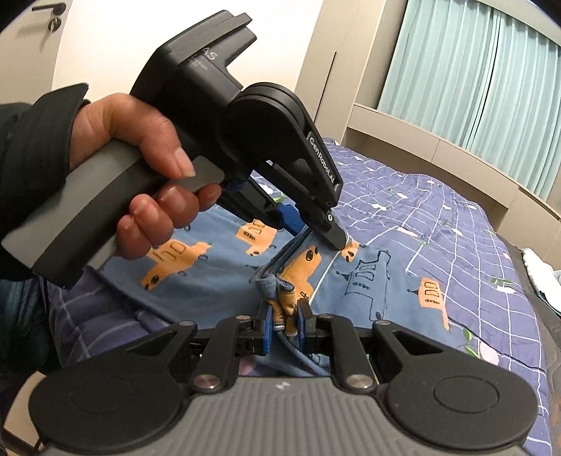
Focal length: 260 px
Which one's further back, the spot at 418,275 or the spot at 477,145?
spot at 477,145

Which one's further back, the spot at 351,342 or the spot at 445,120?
spot at 445,120

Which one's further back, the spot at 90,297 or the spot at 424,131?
spot at 424,131

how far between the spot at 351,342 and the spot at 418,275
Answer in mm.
299

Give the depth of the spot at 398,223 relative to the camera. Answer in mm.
491

